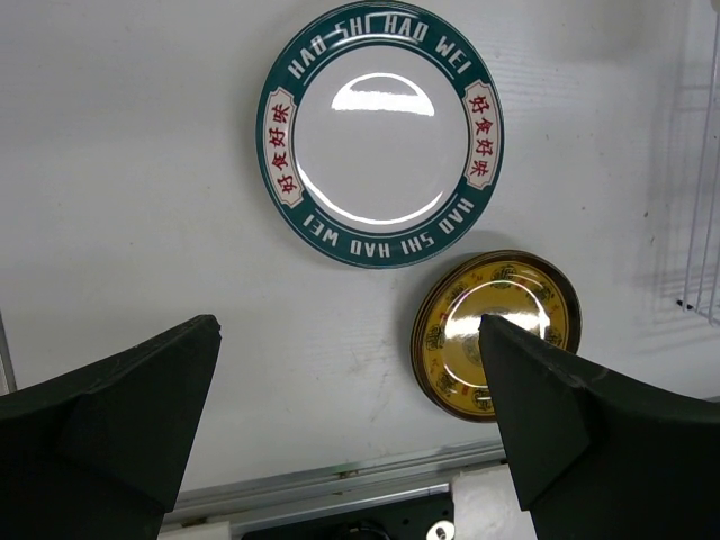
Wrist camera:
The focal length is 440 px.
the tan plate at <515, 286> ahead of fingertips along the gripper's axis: 145 mm.
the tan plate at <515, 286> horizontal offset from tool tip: Right 135 mm.
